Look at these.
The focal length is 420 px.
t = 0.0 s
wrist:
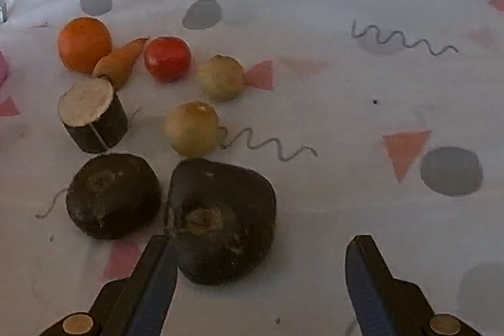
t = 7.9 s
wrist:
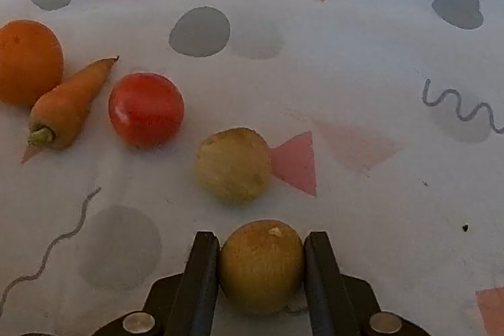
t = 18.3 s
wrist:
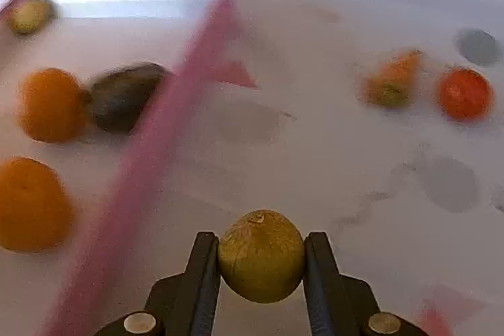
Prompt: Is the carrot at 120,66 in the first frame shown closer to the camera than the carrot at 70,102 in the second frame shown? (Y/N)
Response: N

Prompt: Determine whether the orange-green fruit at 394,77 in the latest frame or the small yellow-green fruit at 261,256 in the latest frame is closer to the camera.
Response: the small yellow-green fruit

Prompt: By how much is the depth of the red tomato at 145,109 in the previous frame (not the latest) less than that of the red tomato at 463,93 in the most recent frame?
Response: 4.8 cm

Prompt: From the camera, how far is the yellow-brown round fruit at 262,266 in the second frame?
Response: 10.9 cm

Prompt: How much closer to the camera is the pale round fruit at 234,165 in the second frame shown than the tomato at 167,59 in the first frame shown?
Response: 10.8 cm

